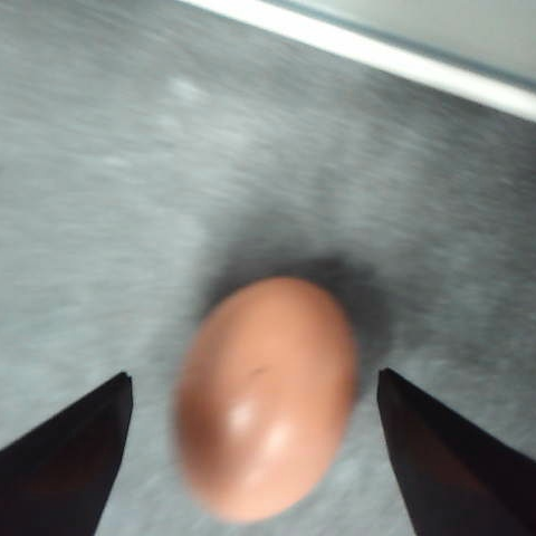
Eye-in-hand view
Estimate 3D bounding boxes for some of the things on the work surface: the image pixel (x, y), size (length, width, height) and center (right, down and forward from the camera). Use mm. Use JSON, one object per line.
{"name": "brown egg", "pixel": [266, 388], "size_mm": [56, 40, 35], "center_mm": [0, 31, 128]}

